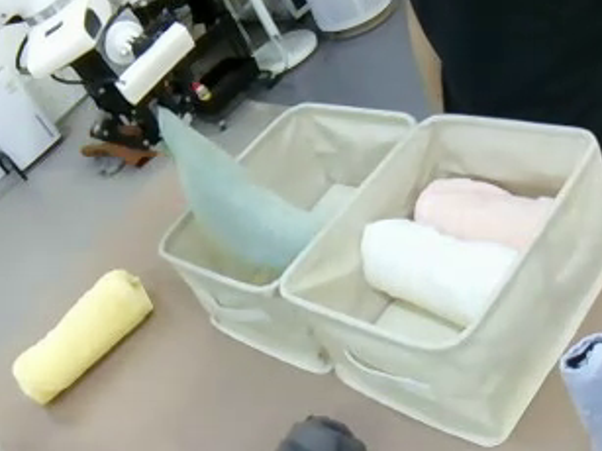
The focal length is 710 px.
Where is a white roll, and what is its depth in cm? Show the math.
Location: (448, 275)
Opposite edges: (424, 308), (443, 234)
Size in the image = √((443 - 424)² + (308 - 234)²) = 76 px
Real size ≈ 7.5 cm
Distance from the camera = focal length × real size / size in the image = 710 × 7.5 / 76 = 70.1 cm
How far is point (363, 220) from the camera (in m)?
0.73
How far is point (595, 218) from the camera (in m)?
0.66
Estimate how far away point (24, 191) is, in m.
3.69
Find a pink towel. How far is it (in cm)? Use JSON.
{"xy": [475, 210], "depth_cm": 73.6}
